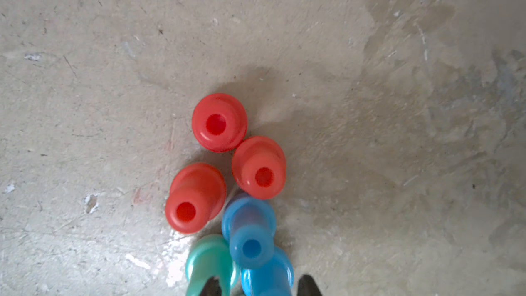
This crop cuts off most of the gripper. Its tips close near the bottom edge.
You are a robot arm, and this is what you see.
1. Compute the x-y correction (gripper frame, no approach) needed to point the gripper at the red cap seen at x=219, y=113.
Options: 2 centimeters left / 5 centimeters down | 2 centimeters left / 5 centimeters up
2 centimeters left / 5 centimeters up
2. In this picture, how far from the camera is the red cap seen at x=219, y=113?
Options: 7 centimeters | 11 centimeters
11 centimeters
